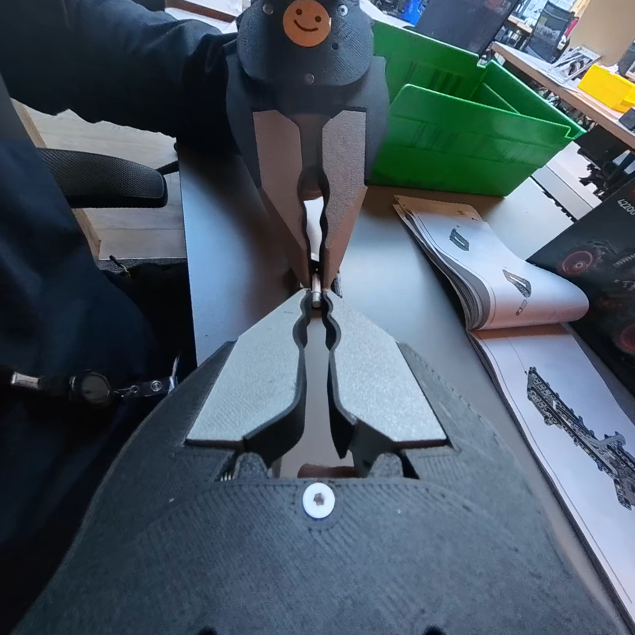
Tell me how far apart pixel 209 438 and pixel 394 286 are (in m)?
0.21

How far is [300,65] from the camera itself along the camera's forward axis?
0.470 ft

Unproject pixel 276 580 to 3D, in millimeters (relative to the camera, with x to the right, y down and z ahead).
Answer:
(-6, 40, 41)

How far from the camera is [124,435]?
22.0cm

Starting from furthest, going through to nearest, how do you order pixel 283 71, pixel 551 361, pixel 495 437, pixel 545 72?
pixel 545 72 > pixel 551 361 > pixel 283 71 > pixel 495 437

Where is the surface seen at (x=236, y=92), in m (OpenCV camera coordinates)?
(-0.044, -0.123, 0.146)

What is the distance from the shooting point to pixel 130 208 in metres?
1.17

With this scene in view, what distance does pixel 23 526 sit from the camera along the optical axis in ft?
0.52

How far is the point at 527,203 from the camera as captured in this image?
42.9 centimetres

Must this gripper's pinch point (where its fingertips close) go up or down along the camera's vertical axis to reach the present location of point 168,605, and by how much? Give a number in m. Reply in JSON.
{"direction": "down", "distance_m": 0.055}

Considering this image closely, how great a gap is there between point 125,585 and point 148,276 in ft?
1.42

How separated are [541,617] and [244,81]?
215mm

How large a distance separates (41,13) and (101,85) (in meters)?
0.05

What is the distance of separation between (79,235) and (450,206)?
0.40m

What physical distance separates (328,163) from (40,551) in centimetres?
30.2

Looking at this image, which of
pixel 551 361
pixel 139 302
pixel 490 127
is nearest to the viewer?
pixel 551 361

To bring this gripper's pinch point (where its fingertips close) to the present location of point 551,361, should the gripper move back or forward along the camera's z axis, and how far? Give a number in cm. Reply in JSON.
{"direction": "forward", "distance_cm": 9.1}

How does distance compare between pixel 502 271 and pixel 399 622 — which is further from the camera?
pixel 502 271

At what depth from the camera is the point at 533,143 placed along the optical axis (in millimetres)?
329

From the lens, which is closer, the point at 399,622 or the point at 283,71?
the point at 399,622

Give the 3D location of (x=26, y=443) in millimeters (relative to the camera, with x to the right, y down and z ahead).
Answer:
(-173, 75, 158)

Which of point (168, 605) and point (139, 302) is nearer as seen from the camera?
point (168, 605)

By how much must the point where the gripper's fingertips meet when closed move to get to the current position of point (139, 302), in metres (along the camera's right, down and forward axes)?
(-0.237, -0.006, 0.203)

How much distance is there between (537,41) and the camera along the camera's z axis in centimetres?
312.1

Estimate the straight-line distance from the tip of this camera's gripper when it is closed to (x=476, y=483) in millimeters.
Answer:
114

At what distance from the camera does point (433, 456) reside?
0.06 m

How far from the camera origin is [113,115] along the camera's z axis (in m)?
0.27
